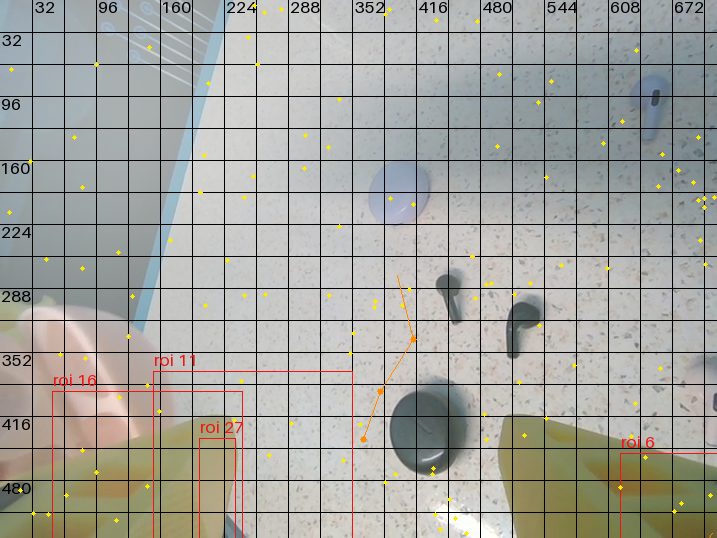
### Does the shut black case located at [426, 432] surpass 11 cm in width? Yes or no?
no

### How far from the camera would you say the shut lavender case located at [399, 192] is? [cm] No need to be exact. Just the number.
31

